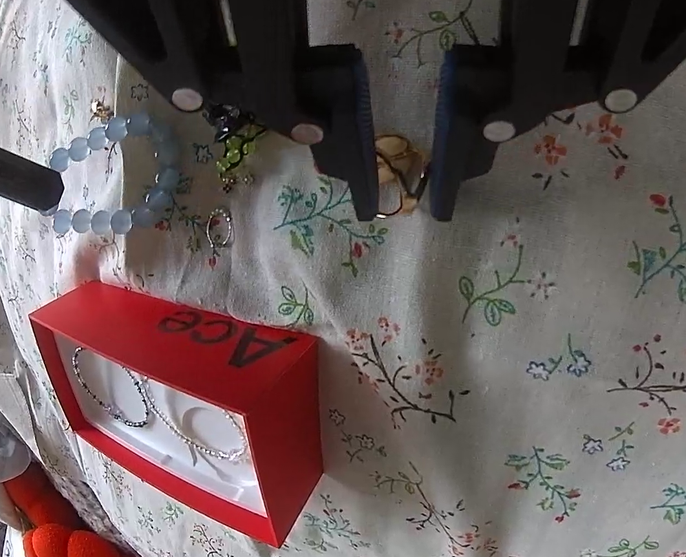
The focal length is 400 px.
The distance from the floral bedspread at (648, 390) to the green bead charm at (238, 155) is 0.184 metres.
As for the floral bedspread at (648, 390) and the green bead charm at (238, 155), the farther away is the green bead charm.
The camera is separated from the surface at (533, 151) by 0.110 metres.
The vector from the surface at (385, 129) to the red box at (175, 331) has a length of 0.128 metres.
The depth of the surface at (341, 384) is 0.175 metres.
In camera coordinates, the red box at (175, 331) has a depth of 0.175 metres.
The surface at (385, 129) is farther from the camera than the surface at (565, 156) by 0.024 metres.
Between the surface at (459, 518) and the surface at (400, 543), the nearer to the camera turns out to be the surface at (459, 518).
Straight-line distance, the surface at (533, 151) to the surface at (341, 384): 0.125 metres.
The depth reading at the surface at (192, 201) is 0.179 metres.
